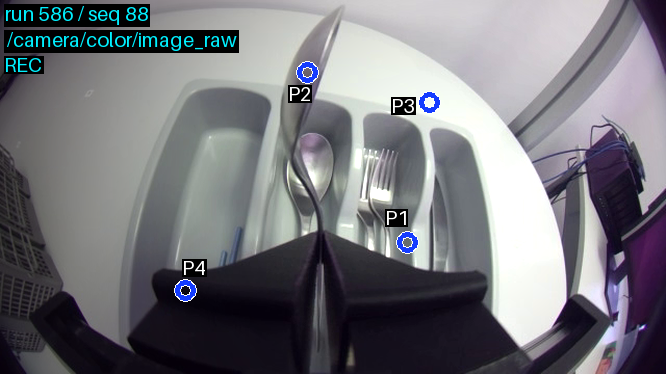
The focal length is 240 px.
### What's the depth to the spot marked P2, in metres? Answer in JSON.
{"answer_m": 0.061}

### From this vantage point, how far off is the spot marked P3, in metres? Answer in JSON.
{"answer_m": 0.312}

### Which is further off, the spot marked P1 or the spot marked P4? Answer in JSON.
{"answer": "spot marked P1"}

